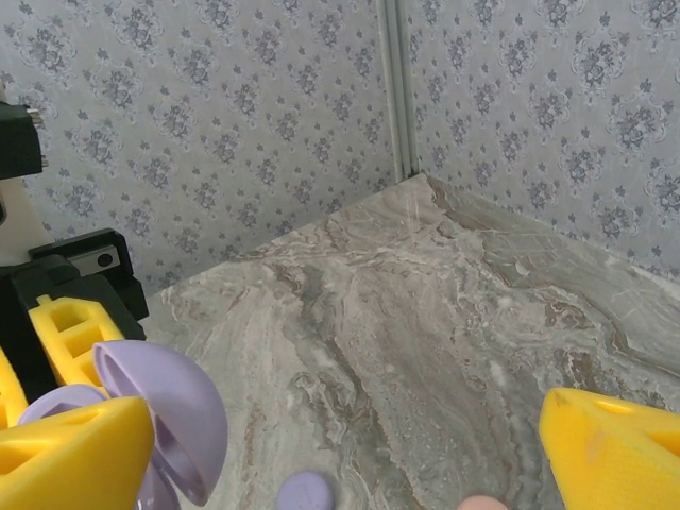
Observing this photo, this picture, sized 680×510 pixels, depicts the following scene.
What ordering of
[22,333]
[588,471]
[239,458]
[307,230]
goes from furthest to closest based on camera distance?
1. [307,230]
2. [239,458]
3. [22,333]
4. [588,471]

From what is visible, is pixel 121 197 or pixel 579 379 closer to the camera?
pixel 579 379

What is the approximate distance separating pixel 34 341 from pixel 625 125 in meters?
0.587

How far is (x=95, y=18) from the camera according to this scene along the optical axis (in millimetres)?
527

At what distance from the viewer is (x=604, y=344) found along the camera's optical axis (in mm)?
438

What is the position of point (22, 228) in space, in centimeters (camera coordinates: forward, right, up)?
(15.4, -12.0, 1.0)

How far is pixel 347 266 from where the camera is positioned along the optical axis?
0.631 meters

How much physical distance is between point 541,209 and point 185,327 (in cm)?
56.0

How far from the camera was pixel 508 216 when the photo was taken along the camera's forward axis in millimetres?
665

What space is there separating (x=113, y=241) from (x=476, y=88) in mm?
622

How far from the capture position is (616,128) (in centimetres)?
49.4

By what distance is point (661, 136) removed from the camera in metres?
0.456

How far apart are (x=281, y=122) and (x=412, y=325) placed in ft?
1.381

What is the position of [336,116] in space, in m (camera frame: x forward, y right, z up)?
(0.761, -0.011, 0.254)

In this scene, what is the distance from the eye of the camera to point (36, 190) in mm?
571

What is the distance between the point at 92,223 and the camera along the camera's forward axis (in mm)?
626

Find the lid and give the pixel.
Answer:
(170, 409)

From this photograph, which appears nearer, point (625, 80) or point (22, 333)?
point (22, 333)
